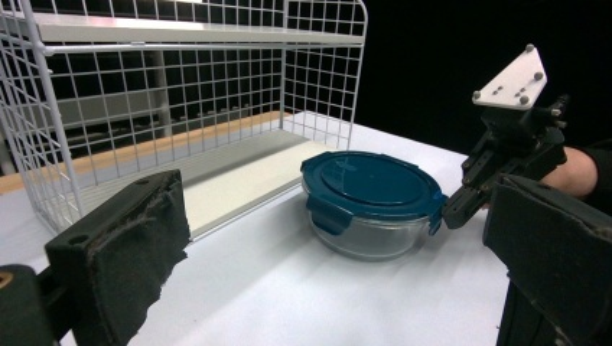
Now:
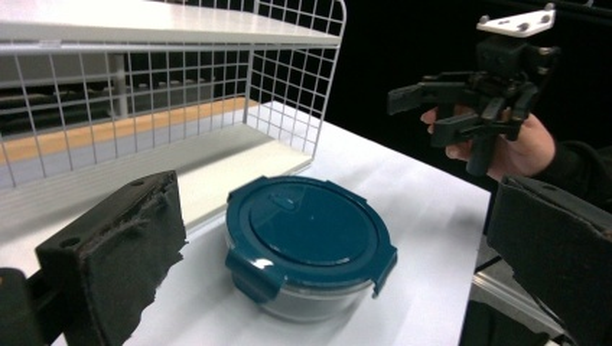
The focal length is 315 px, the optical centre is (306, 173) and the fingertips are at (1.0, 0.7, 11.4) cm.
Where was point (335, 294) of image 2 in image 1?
[397, 225]
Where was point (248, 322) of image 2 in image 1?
[325, 259]
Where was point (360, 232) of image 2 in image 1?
[413, 185]
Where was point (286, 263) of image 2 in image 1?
[354, 203]
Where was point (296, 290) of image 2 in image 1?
[364, 221]
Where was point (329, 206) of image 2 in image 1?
[385, 169]
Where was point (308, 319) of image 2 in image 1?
[376, 256]
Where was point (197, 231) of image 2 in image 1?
[258, 209]
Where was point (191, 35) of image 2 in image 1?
[232, 35]
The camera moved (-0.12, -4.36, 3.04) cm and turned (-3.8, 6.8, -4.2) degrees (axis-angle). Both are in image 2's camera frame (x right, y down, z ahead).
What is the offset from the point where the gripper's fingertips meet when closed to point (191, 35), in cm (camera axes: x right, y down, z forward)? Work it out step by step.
Match in image 1: (232, 35)
Lens distortion: small
Corrected for the turn = (232, 35) rotated by (3.8, -6.8, 4.2) degrees = (200, -3)
Shift in y = -3 − 35 = -38 px
Pixels from centre = -3 − 173 = -176 px
Depth = (focal length × move down − pixels from centre × move ahead) / shift = (315 × (-4.36) − (-176) × 3.04) / (-38) = (-1373.4 − (-535.04)) / (-38) = -838.36 / (-38) = 22.1 cm
Right of the camera ≈ -8.1 cm
Down from the camera ≈ -9.8 cm
From the fingertips = (right, down, depth) − fingertips = (-8.1, -9.8, 22.1) − (1.0, 0.7, 11.4) = (-9.1, -10.5, 10.7) cm
Is that point where the fingertips would close? no
